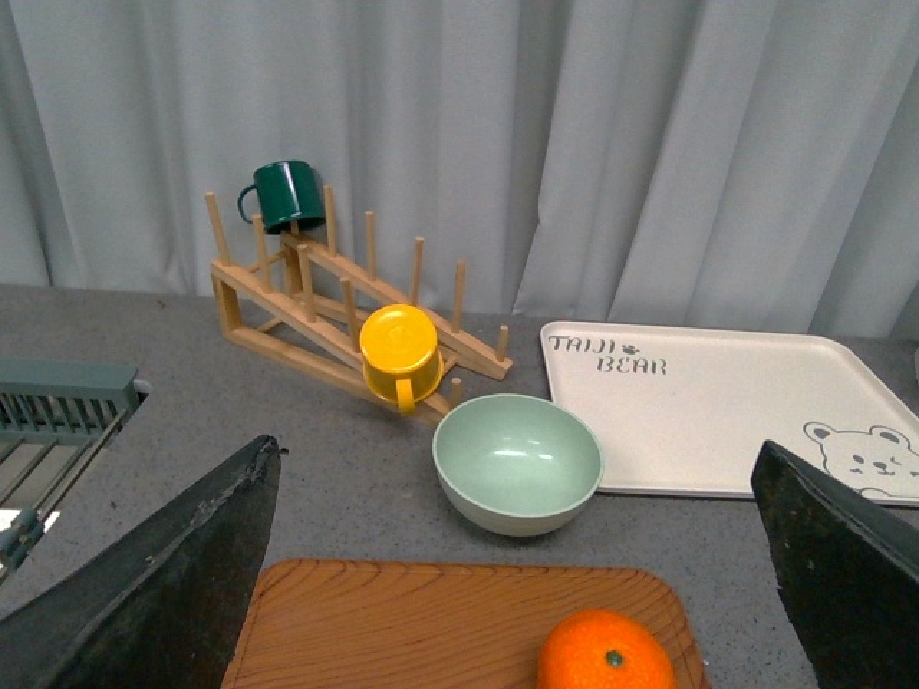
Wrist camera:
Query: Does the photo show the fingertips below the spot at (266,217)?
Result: yes
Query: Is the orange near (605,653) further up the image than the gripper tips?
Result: no
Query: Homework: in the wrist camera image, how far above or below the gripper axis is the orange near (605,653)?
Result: 22 centimeters down
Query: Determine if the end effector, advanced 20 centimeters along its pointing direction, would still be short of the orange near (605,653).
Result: no
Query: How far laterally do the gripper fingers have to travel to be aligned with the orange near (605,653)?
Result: 7 centimeters to the right
